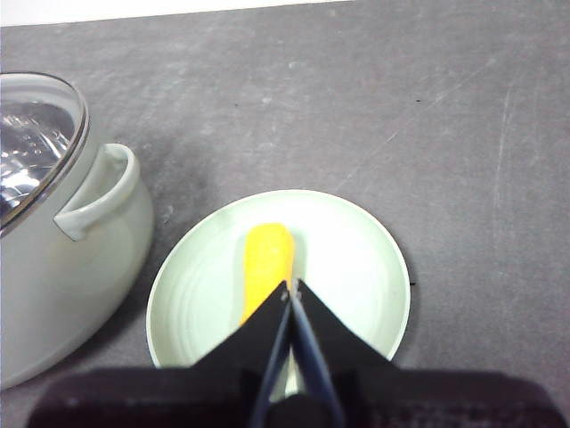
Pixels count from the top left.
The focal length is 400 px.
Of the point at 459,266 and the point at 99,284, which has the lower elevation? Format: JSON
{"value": "point at 459,266"}
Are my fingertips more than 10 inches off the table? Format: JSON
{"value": false}
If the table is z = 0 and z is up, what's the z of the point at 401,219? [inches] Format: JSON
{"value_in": 0}
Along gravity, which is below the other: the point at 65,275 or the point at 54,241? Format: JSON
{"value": "point at 65,275"}
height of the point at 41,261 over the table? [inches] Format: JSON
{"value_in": 4}
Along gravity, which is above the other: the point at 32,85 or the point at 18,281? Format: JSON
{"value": "point at 32,85"}
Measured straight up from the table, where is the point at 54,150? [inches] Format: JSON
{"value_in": 3}
